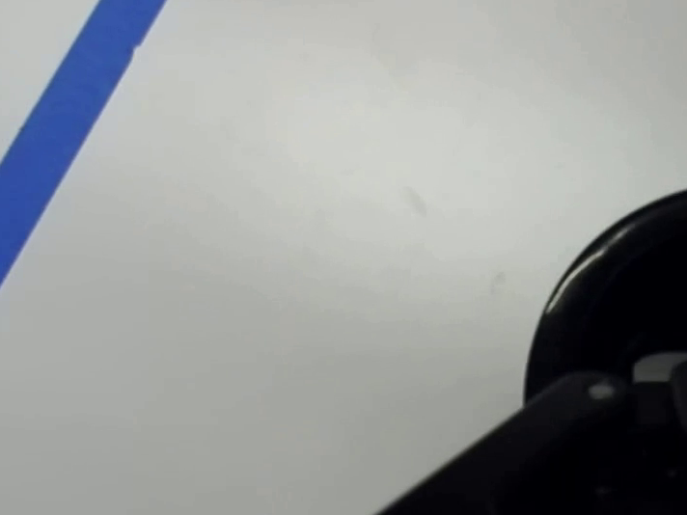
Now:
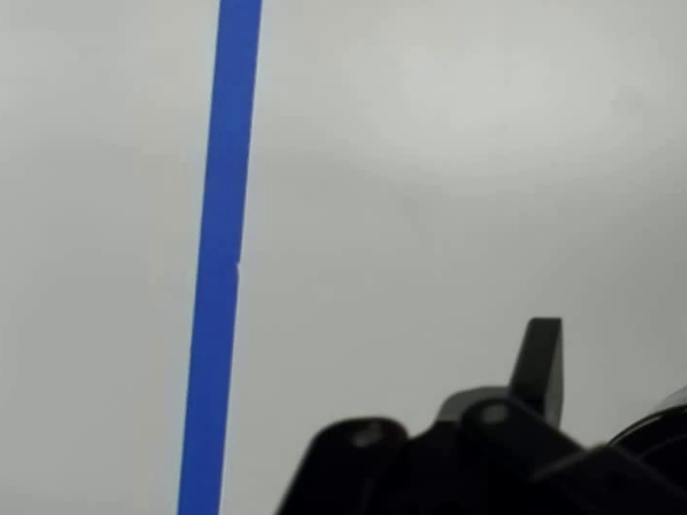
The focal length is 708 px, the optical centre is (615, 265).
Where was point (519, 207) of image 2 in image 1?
[518, 84]
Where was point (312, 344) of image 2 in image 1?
[201, 174]
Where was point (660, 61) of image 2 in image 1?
out of view
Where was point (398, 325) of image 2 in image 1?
[328, 176]
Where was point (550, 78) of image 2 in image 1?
out of view
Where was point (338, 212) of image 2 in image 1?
[295, 37]
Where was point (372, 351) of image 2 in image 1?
[282, 199]
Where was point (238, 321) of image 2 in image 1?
[109, 125]
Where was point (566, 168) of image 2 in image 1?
[583, 59]
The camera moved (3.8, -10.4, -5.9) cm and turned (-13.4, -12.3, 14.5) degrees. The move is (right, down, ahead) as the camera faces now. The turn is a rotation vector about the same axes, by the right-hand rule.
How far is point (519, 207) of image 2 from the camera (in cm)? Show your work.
Match in image 1: (518, 84)
Lens distortion: small
With the camera's turn undone = (518, 84) rotated by (13.4, 12.3, -14.5) degrees = (600, -88)
Shift in y = -88 - 207 = -295 px
Pixels from centre = -88 - 265 = -353 px
Depth = (focal length · move down - pixels from centre · move ahead) / shift = (708 · (-10.4) - (-353) · (-5.9)) / (-295) = (-7363.2 - 2082.7) / (-295) = -9445.9 / (-295) = 32.0 cm
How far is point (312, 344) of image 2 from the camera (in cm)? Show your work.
Match in image 1: (201, 174)
Lens distortion: small
With the camera's turn undone = (201, 174) rotated by (13.4, 12.3, -14.5) degrees = (343, 101)
Shift in y = 101 - 344 = -243 px
Pixels from centre = 101 - 265 = -164 px
Depth = (focal length · move down - pixels from centre · move ahead) / shift = (708 · (-10.4) - (-164) · (-5.9)) / (-243) = (-7363.2 - 967.6) / (-243) = -8330.8 / (-243) = 34.3 cm
